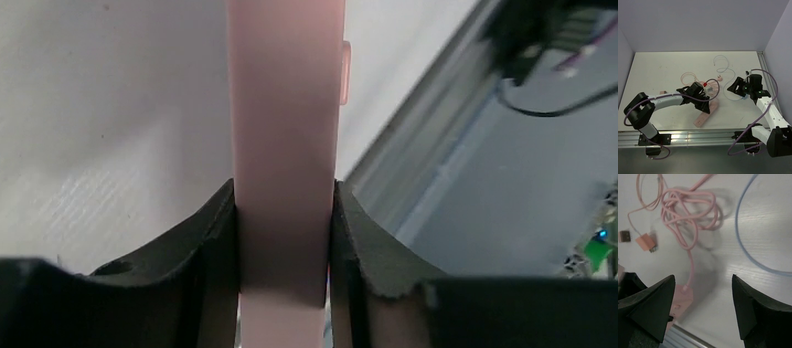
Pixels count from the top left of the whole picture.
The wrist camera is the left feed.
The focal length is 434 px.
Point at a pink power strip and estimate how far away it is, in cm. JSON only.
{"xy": [285, 35], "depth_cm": 8.6}
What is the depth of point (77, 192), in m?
0.16
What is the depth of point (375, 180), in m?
0.28
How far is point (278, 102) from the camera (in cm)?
9.4
